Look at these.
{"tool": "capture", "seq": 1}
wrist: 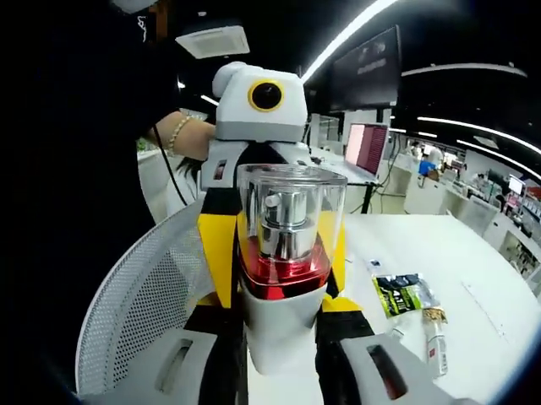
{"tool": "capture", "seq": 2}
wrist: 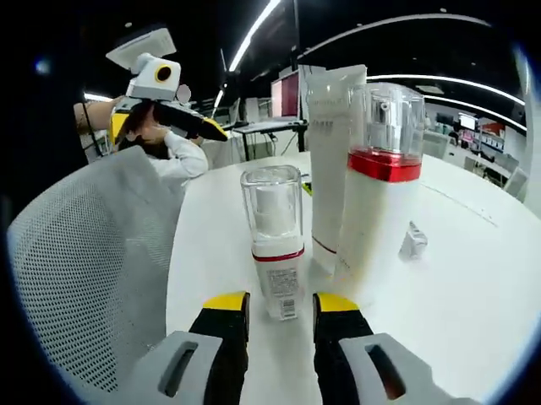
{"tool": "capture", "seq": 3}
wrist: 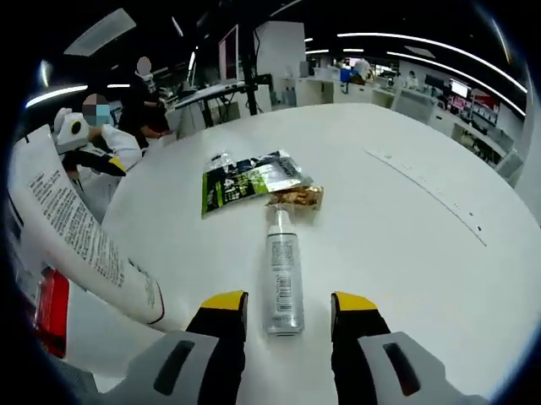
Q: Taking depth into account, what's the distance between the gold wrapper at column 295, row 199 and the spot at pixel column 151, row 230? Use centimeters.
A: 21.2
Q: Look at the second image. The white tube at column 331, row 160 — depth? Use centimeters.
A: 12.8
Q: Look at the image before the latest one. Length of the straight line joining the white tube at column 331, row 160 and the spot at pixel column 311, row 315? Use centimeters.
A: 13.1
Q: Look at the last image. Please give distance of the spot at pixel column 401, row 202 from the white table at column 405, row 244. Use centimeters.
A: 7.5
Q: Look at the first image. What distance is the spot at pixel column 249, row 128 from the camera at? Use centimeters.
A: 13.3
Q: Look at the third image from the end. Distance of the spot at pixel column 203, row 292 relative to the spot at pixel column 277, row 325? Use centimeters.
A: 22.4
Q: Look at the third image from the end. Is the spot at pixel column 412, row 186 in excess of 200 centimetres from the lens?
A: yes
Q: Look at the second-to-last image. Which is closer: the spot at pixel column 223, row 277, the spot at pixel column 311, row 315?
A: spot at pixel column 311, row 315
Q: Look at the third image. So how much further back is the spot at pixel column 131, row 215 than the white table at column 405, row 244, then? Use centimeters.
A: 7.2
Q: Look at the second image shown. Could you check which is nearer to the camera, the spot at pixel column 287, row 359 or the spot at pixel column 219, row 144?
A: spot at pixel column 287, row 359
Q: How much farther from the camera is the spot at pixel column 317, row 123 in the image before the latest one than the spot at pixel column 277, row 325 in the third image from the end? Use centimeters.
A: 5.8
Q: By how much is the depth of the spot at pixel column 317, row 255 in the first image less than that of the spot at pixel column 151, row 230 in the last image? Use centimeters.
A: 13.9
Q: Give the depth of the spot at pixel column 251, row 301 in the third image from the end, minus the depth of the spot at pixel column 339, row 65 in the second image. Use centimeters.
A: -358.9
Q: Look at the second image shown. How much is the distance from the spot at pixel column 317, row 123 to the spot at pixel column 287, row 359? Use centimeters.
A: 18.7
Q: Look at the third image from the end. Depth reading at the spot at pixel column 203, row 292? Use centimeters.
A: 24.1
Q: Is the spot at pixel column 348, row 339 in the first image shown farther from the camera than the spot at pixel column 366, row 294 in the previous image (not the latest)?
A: no
